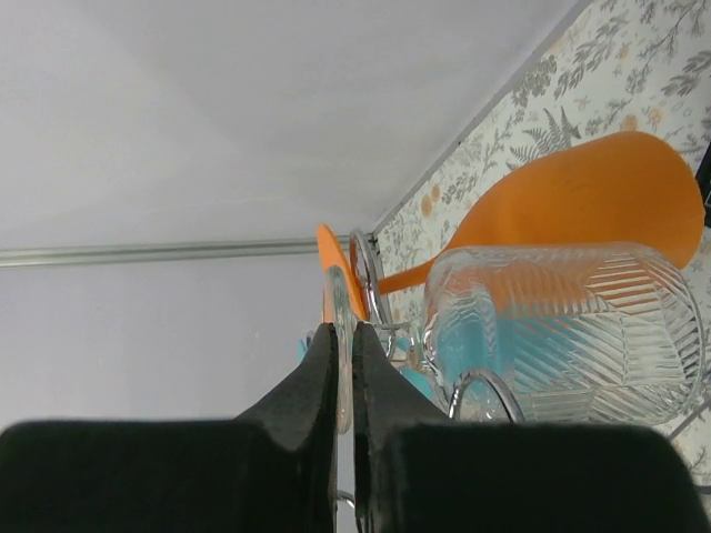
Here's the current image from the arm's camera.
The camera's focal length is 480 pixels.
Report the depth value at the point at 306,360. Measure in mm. ~107 mm
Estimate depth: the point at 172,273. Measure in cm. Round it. ~101 cm
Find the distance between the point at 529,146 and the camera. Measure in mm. ~593 mm
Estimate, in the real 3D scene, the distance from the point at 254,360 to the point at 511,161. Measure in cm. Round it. ~65 cm
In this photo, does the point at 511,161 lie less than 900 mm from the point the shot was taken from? yes
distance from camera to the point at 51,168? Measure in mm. ~663 mm
